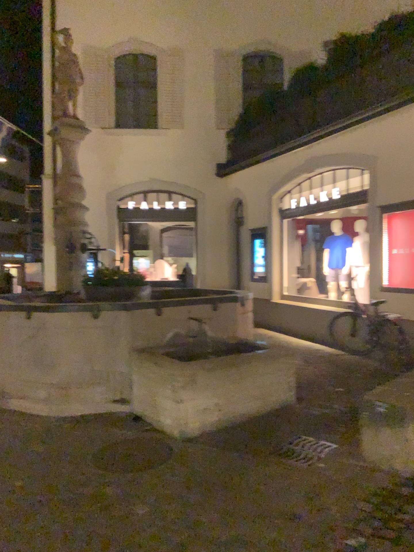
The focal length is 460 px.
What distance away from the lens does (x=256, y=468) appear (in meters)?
3.38

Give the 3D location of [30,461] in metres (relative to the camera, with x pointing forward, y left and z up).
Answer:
(3.57, 1.36, -1.48)

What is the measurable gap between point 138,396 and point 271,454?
1368mm

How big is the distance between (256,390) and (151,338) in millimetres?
1271

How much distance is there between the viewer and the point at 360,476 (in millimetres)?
3176

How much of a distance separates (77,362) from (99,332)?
1.22ft

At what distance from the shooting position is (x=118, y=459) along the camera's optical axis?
11.6ft

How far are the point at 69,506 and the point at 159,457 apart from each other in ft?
2.73

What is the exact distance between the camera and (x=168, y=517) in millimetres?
2773

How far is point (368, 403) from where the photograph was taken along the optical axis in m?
3.45

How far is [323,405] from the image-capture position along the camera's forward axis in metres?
4.49

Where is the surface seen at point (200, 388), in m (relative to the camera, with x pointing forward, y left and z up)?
(4.02, 0.05, -1.03)

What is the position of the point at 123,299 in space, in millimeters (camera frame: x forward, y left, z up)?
(4770, 861, -308)

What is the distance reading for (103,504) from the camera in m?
2.92

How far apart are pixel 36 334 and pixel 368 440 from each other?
128 inches

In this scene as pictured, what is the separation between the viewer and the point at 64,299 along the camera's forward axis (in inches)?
185

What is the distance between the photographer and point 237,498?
2965 millimetres
